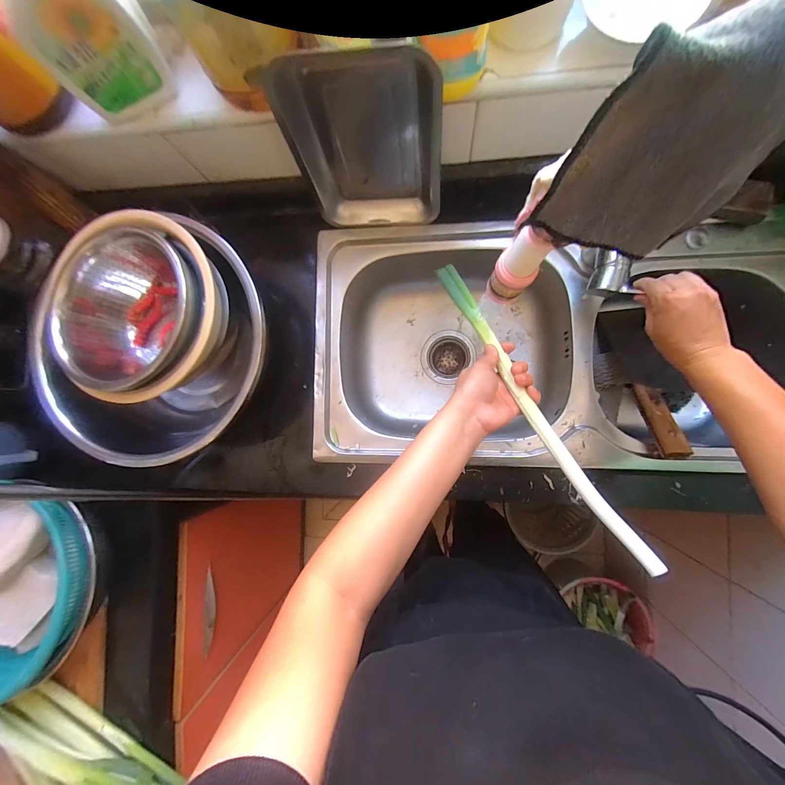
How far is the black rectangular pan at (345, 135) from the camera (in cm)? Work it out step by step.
Endpoints: (247, 79), (442, 79)
Actual span: about 26.0 cm
Span in pixels = 442 - 247 = 195 px
Focal length: about 340 px
Distance = focal length * actual span / span in pixels = 340 * 26.0 / 195 = 45.3 cm
